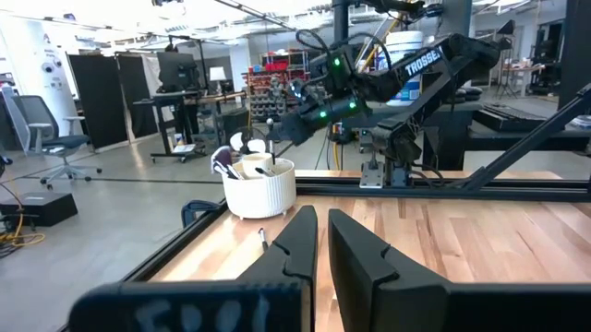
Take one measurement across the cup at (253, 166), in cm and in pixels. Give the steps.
True span ≈ 5.6 cm
Opposite edges: (243, 166), (271, 166)
Span in the image = 271 - 243 = 28 px
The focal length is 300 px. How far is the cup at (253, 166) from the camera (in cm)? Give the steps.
Depth = focal length × true span / span in the image = 300 × 5.6 / 28 = 60.0 cm
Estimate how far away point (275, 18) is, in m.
4.971
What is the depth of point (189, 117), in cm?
442.4
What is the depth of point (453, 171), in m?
0.738
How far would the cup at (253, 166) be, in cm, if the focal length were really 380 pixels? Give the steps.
Depth = focal length × true span / span in the image = 380 × 5.6 / 28 = 76.0 cm
